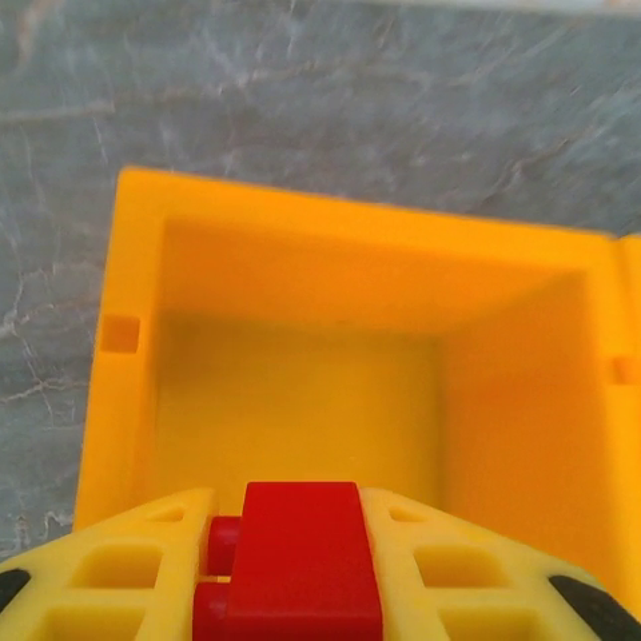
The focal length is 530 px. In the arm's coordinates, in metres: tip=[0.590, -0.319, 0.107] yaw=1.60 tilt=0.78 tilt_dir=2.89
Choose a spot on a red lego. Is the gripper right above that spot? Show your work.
Red lego: at (299, 568)
Going straight down, the gripper lands at: (285, 516)
Gap right in the picture ≈ -0.004 m
Gap up in the picture ≈ -0.005 m
Picture right, in the arm's axes = (cos(yaw), sin(yaw)) = (cos(1.60), sin(1.60)) = (-0.029, 1.000)
Picture up, in the arm's axes = (-sin(yaw), cos(yaw)) = (-1.000, -0.029)
Move = gap right * picture right + gap up * picture up = -0.004 * (-0.029, 1.000) + (-0.005) * (-1.000, -0.029) = (0.005, -0.004) m
Target = tip + move = (0.590, -0.319) + (0.005, -0.004) = (0.595, -0.323) m
Distance to move = sqrt(0.005^2 + (-0.004)^2) = 0.006 m
Lined up (within 0.02 m)? 0.006 < 0.02, so yes
